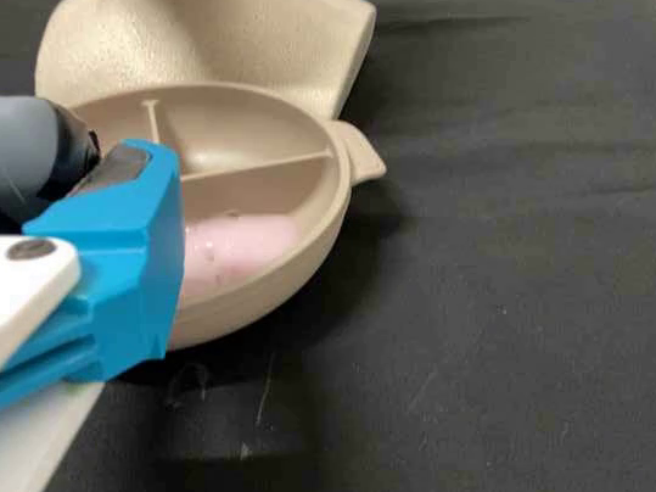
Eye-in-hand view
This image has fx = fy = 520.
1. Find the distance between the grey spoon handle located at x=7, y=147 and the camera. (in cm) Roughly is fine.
9 centimeters
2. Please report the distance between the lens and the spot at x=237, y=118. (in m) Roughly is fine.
0.31 meters
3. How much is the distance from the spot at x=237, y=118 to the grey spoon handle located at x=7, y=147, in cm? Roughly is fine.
22 centimeters
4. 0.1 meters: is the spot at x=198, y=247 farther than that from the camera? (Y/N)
Y
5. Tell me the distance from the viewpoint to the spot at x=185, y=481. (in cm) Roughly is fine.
19 centimeters
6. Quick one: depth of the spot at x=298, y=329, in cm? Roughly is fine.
23 centimeters
